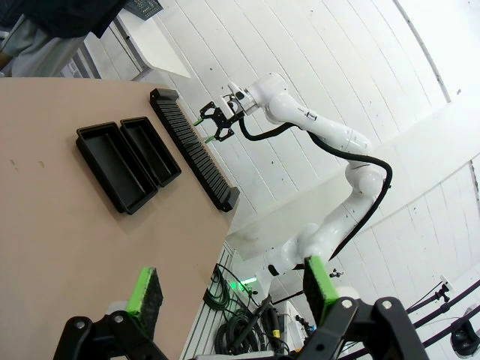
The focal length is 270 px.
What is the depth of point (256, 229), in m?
2.113
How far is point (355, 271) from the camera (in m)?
2.112
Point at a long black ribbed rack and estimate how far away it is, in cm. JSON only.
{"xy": [223, 195], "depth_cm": 93.0}
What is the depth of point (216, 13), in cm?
180.2
